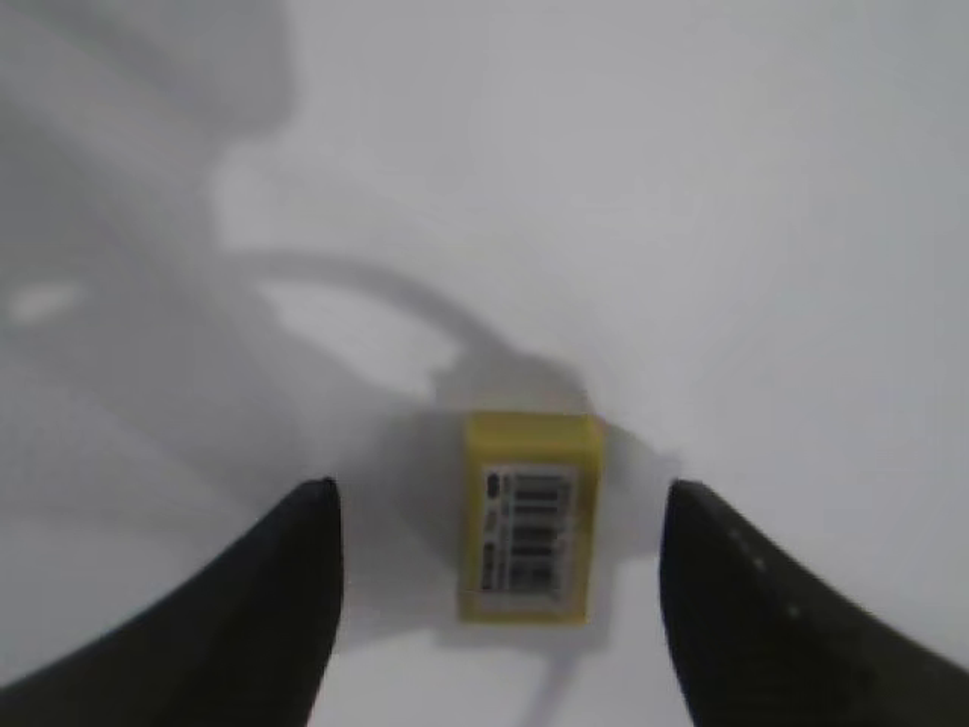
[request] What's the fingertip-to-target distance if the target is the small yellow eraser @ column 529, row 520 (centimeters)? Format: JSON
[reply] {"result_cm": 0.7}
